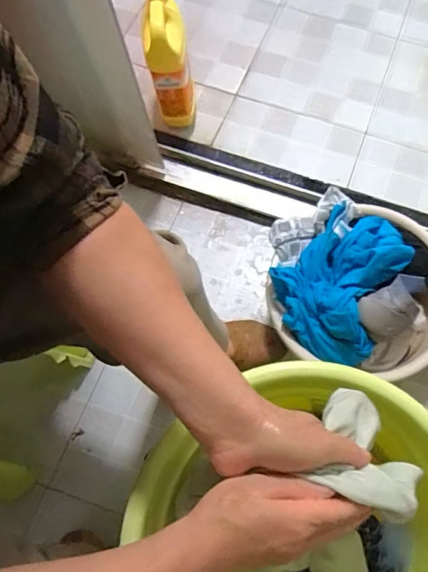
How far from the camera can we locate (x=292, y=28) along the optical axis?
3.470 feet

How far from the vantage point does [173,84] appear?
889mm

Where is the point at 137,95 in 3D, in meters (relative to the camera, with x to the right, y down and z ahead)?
(-0.116, -0.310, 0.787)

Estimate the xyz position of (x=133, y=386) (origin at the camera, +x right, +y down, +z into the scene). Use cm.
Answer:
(-13.7, 18.6, 80.4)

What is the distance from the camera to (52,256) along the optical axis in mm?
331

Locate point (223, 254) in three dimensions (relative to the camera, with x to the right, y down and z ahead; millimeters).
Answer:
(28, -58, 892)

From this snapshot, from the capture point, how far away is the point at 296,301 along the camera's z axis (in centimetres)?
66.8

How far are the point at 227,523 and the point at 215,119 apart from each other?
0.89 m

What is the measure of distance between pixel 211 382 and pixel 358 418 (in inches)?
5.51

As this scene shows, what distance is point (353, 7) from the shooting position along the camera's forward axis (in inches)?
41.65

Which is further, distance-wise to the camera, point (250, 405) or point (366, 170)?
point (366, 170)

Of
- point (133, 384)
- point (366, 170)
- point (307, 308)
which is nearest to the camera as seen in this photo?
point (307, 308)

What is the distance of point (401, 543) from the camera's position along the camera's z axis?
50.0 cm

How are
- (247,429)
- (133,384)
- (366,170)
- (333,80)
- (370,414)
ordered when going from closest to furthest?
(247,429) → (370,414) → (133,384) → (366,170) → (333,80)

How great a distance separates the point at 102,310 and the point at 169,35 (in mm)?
671

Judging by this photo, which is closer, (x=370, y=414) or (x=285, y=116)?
(x=370, y=414)

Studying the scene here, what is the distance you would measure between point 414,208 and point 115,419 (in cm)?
70.9

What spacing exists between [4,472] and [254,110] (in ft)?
2.76

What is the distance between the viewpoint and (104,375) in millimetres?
817

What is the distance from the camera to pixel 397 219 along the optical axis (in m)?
0.74

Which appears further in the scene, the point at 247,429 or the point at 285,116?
the point at 285,116

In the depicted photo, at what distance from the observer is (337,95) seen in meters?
0.99

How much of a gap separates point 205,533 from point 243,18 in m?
1.13
